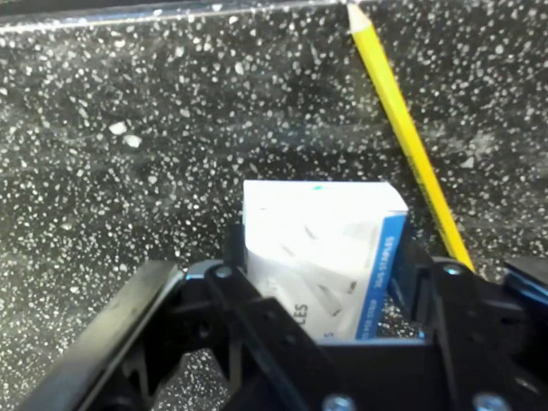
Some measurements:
For this image, determine the depth of point (290, 81).
16.0 cm.
Please tell me the depth of point (225, 202) as seen from the camera.
18.1 cm.
So is point (27, 193) further from the camera than 10 cm, would you say?
Yes.
depth of point (240, 121)
16.5 cm.
the depth at point (534, 19)?
16.2 cm.
What's the distance from my viewpoint to point (184, 128)?
16.4 cm.
How far is point (9, 225) located from point (534, 19)?
22.2 cm.
Give me the range from the camera to point (9, 225).
17.2 cm.
